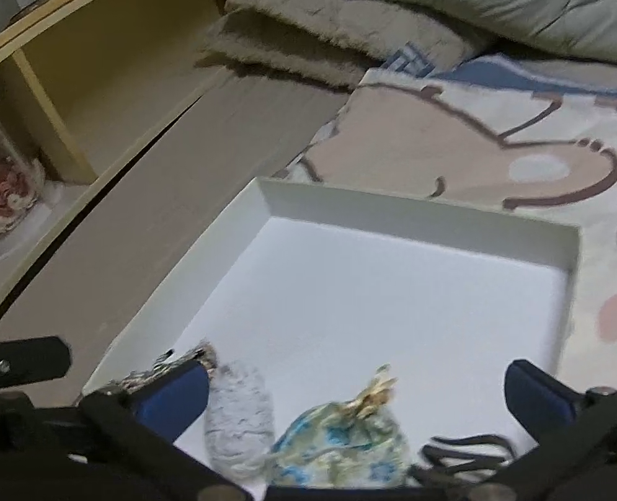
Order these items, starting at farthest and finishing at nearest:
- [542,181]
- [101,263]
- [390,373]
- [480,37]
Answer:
[480,37]
[101,263]
[542,181]
[390,373]

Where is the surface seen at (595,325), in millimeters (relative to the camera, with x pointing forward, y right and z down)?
(289, 208, 55)

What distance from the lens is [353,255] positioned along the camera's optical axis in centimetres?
41.7

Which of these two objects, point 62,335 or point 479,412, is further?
point 62,335

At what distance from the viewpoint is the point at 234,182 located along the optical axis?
1.974ft

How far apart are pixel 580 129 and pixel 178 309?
1.487 ft

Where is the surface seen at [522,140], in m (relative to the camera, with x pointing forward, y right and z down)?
(0.461, 0.232, -0.122)

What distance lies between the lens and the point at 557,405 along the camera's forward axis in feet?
0.288

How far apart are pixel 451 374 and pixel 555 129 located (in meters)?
0.314

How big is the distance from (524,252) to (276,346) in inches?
8.47

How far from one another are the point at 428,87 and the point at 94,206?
1.735ft

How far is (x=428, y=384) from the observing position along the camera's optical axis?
30.5 centimetres

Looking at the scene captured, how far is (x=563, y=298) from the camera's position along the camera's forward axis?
31.5 centimetres

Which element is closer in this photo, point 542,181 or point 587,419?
point 587,419

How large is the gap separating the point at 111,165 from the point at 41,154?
0.138 meters

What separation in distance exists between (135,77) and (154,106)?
7.39 inches

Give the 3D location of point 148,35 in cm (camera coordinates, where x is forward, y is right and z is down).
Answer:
(93.2, -37.4, -48.2)

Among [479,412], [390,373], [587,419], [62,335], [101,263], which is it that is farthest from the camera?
[101,263]

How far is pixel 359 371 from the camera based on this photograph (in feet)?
1.086

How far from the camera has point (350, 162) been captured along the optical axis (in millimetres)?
512

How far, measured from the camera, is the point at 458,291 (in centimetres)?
35.3

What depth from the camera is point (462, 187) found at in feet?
1.472

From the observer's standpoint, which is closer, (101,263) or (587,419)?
(587,419)
